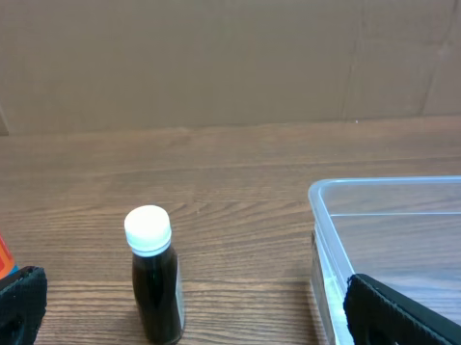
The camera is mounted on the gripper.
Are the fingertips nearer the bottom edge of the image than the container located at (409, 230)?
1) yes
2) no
1) yes
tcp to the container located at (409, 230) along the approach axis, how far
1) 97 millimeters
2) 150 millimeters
2) 150 millimeters
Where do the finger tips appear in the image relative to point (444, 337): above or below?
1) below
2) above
2) above
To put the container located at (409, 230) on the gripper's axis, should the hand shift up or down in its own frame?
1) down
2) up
1) down
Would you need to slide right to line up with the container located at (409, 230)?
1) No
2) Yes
2) Yes
